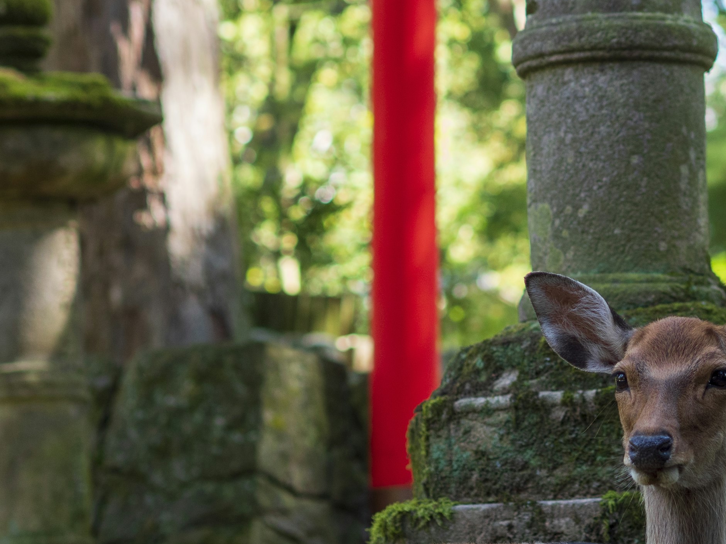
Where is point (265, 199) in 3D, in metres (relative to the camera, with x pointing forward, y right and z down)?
(16.86, -0.95, -0.71)

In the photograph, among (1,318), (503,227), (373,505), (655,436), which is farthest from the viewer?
(503,227)

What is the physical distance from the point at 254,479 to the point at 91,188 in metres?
2.07

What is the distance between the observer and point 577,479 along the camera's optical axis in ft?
16.0

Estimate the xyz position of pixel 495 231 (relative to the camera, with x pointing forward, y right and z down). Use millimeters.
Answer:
(18845, 1467, -450)

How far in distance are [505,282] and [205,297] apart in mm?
11283

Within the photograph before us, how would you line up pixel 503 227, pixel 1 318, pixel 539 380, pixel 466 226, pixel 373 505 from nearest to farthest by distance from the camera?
pixel 539 380, pixel 1 318, pixel 373 505, pixel 503 227, pixel 466 226

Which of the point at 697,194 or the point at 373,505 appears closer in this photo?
the point at 697,194

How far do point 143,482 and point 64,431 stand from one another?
57.7 inches

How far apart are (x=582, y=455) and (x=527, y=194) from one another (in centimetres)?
148

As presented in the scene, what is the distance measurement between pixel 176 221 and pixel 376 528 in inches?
261

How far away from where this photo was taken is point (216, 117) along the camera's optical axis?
11997 millimetres

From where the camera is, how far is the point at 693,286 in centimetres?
526

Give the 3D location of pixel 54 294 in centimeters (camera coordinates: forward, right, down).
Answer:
(880, -156, 11)

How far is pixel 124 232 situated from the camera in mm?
11519

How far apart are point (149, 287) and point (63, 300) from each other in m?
2.71

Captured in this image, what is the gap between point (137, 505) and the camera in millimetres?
10184

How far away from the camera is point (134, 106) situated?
28.3 feet

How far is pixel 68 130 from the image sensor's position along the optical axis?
28.1ft

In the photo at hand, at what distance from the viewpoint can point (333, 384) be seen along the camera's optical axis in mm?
10604

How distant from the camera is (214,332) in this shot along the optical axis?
38.4 feet

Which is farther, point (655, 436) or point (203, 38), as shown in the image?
point (203, 38)
